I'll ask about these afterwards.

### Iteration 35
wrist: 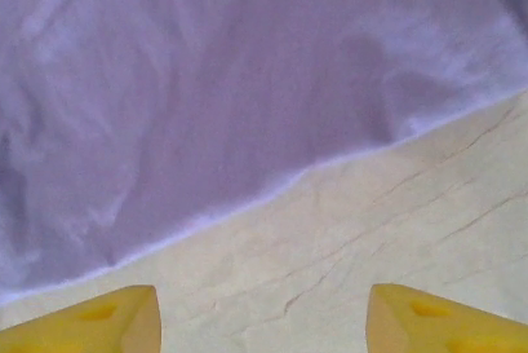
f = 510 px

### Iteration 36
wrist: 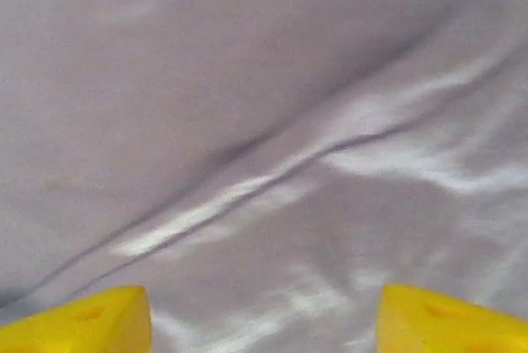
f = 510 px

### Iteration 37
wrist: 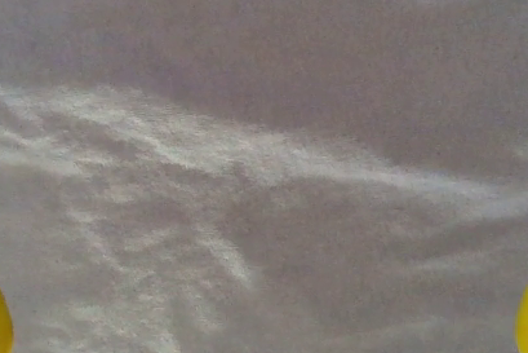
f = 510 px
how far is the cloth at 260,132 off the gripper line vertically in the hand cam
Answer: Up: 10 mm.
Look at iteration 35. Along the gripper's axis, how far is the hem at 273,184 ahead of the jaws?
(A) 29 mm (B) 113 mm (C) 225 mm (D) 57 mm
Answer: (B) 113 mm
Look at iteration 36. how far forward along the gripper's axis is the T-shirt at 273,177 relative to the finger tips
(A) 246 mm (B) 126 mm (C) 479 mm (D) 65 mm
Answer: (D) 65 mm
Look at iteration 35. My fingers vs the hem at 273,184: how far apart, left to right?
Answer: Right: 6 mm.
